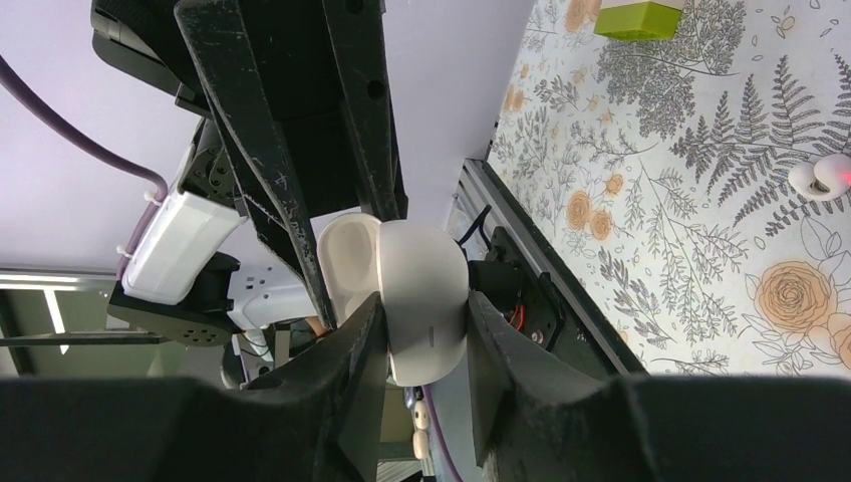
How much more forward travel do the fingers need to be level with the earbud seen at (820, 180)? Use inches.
Approx. 3.4 in
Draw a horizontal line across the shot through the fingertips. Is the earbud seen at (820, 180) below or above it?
Above
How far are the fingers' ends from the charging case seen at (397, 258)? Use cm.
Approx. 3.3 cm
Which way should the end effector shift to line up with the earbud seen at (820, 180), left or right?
Right
